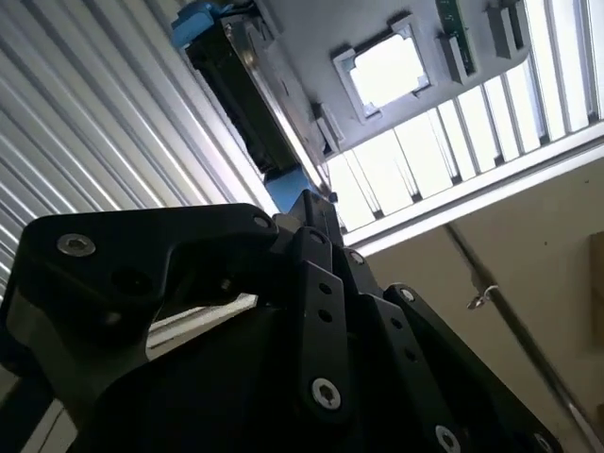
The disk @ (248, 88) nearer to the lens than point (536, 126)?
yes
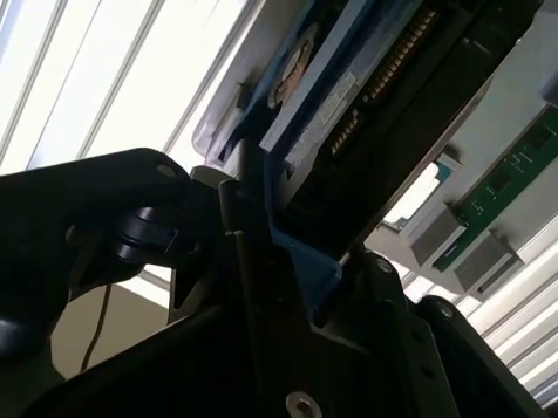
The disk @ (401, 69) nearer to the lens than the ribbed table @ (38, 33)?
yes
